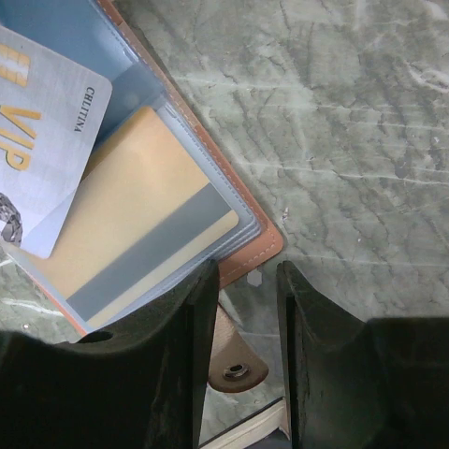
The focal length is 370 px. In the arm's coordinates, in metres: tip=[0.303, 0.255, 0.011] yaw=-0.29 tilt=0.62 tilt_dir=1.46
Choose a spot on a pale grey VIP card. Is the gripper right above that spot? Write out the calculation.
Pale grey VIP card: pixel (20, 139)
Spot straight below the gripper: (253, 262)
Error right in the image: about -0.078 m
Error up in the image: about 0.050 m
Image right, in the arm's axes = (cos(yaw), sin(yaw)) = (cos(-0.29), sin(-0.29)) = (0.958, -0.286)
Image up, in the arm's axes = (-sin(yaw), cos(yaw)) = (0.286, 0.958)
Move = error right * image right + error up * image up = -0.078 * (0.958, -0.286) + 0.050 * (0.286, 0.958) = (-0.060, 0.070) m
Goal = tip + move = (0.303, 0.255) + (-0.060, 0.070) = (0.243, 0.325) m
Distance to move = sqrt((-0.060)^2 + 0.070^2) = 0.092 m
Lined up (within 0.02 m)? 0.092 >= 0.02, so no
